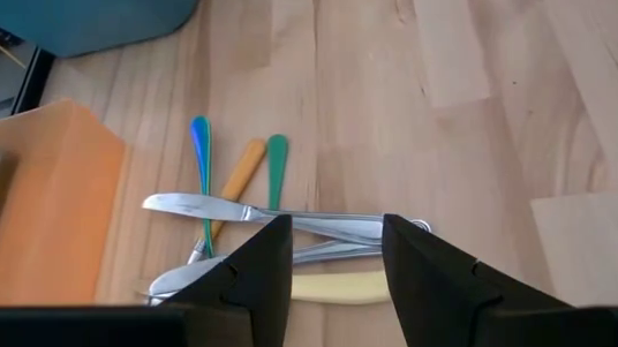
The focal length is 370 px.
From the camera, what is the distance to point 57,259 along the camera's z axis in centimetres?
30.0

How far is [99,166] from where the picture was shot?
352mm

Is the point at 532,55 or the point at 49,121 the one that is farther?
the point at 49,121

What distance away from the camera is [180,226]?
12.69 inches

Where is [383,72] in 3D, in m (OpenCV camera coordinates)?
(0.062, -0.084, 0.309)

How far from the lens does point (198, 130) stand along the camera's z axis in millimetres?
331

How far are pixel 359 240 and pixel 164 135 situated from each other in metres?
0.232

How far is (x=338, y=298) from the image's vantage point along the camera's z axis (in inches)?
9.42

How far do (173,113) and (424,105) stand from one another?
248 millimetres

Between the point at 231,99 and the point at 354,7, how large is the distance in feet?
0.479

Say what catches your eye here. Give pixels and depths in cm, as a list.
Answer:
- knife (325, 225): 26.4 cm

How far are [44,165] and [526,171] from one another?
481 mm

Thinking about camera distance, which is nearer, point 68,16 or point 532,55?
point 532,55

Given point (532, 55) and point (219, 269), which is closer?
point (219, 269)

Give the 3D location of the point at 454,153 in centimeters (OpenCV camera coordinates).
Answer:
(10.2, -1.4, 26.2)

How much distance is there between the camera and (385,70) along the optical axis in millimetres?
309

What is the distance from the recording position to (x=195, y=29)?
16.67 inches

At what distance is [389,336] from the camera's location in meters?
0.232
